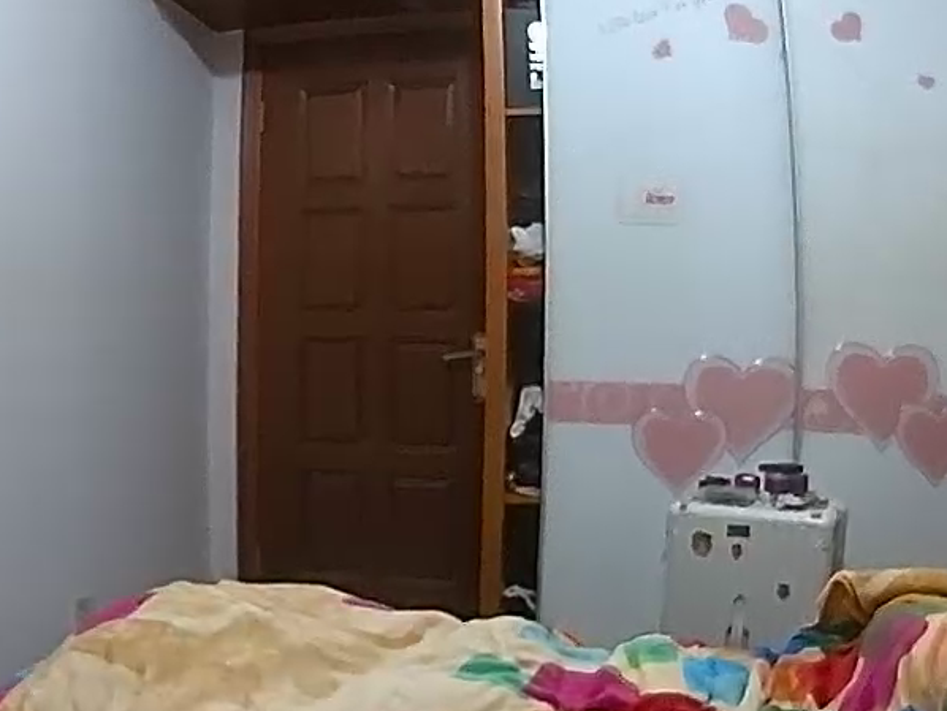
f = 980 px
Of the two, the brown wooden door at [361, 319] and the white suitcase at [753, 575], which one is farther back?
brown wooden door
